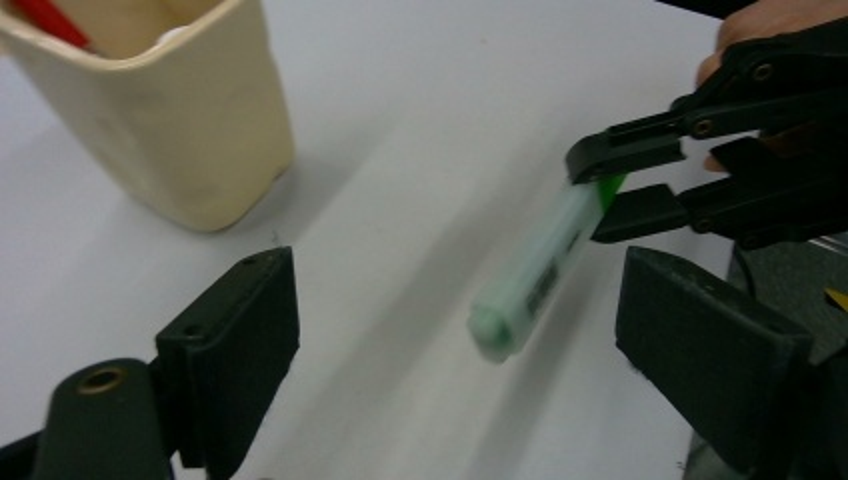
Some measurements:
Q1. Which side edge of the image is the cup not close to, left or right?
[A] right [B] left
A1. [A] right

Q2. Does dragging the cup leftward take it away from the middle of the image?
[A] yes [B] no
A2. [A] yes

